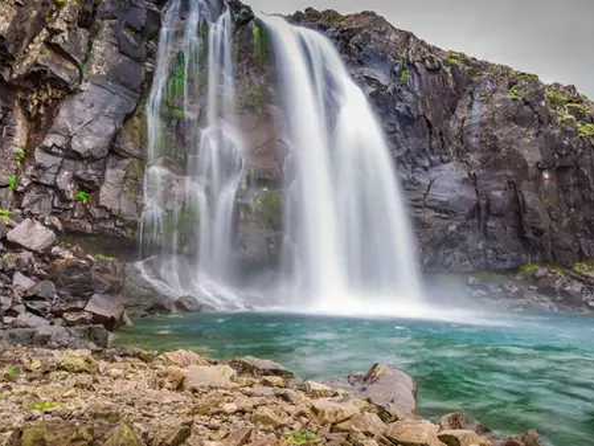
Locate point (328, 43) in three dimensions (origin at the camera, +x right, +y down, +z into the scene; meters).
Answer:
(2.65, -14.82, 35.97)

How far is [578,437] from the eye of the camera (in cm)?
658

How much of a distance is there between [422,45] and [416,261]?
19518 millimetres

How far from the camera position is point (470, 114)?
37538mm

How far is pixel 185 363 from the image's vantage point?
8.37m

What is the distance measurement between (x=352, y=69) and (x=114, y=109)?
1911 cm

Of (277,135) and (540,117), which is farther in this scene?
(540,117)

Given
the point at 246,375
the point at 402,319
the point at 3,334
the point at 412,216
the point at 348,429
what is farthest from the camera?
the point at 412,216

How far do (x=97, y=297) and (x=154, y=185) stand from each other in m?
11.5

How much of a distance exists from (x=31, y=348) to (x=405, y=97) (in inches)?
1258

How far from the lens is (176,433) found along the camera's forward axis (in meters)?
4.17

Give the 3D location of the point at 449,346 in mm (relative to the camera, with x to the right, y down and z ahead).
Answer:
(5124, 4136, 14450)

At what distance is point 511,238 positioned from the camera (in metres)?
36.3

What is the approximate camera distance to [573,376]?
10.6 meters

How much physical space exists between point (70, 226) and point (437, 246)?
2544cm

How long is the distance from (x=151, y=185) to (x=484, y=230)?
26074mm

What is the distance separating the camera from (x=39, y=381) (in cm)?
651

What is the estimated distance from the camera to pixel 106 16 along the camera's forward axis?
83.3 ft

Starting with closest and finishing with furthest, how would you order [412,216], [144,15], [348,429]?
[348,429]
[144,15]
[412,216]

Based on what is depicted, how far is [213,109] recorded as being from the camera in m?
28.6

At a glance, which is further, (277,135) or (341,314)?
(277,135)

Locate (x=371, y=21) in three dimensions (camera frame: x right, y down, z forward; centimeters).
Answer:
(643, -1735, 3748)

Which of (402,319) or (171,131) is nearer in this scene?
(402,319)
